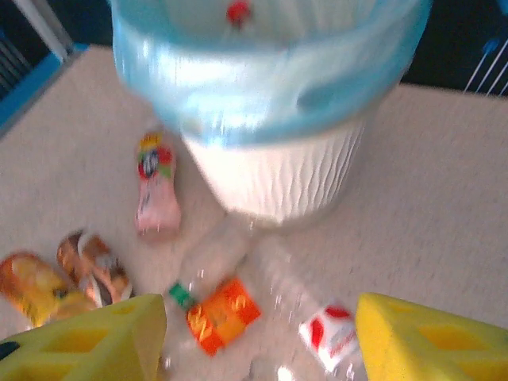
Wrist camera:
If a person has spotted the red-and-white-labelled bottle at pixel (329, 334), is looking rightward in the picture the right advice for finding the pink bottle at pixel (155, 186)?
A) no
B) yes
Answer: A) no
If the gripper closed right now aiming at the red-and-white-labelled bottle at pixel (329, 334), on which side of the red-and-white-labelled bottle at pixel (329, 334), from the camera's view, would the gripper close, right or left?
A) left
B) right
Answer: A) left
